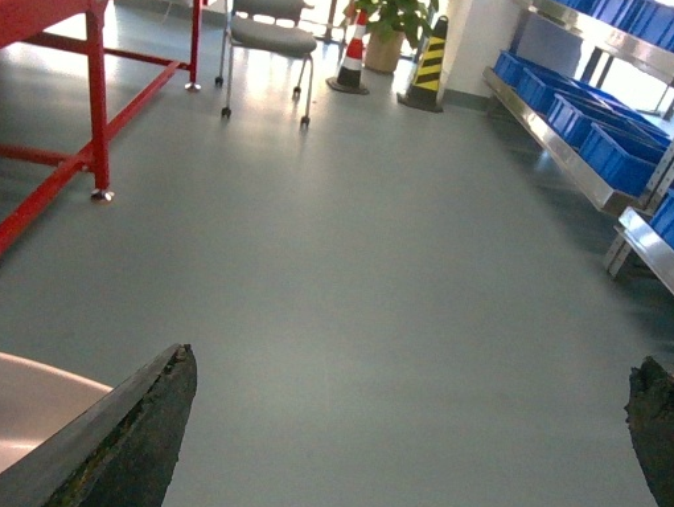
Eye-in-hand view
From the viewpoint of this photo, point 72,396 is 25.6 centimeters away.
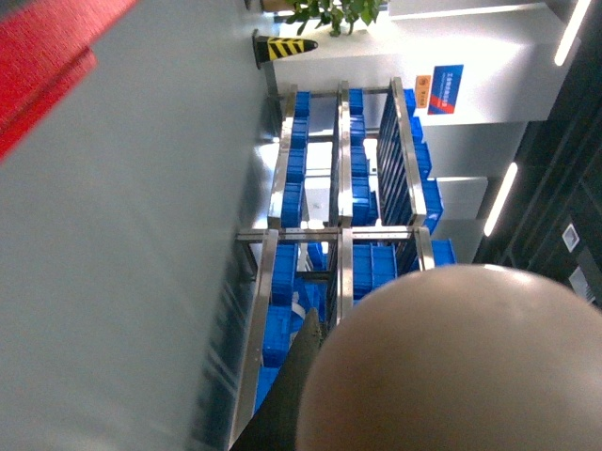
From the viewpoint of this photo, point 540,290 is 8.2 centimeters away.
